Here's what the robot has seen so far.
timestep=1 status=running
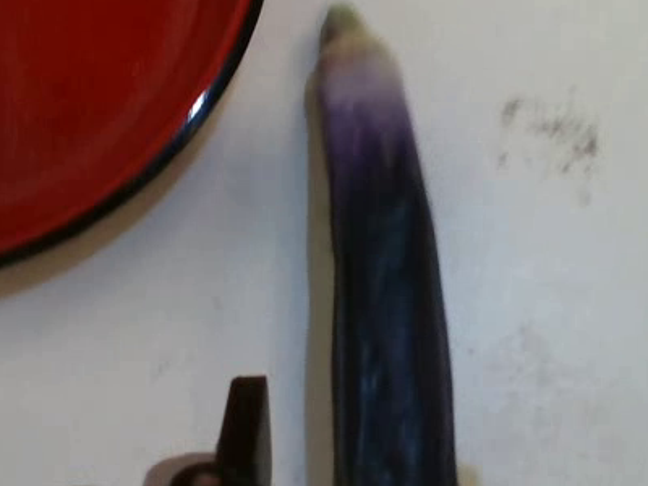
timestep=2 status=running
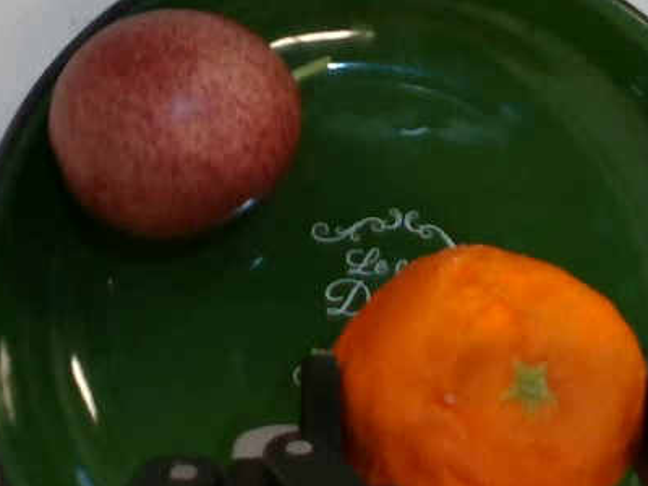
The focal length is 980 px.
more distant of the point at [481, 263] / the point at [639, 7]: point at [639, 7]
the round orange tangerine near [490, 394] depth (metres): 0.159
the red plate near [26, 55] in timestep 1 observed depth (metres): 0.340
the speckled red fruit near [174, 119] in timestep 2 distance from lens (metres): 0.242
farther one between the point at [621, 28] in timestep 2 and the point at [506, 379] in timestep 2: point at [621, 28] in timestep 2
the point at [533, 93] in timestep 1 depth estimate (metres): 0.348
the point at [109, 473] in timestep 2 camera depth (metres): 0.266
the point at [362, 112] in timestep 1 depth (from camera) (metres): 0.320
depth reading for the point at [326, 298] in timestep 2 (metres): 0.291
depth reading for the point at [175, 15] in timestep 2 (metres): 0.260
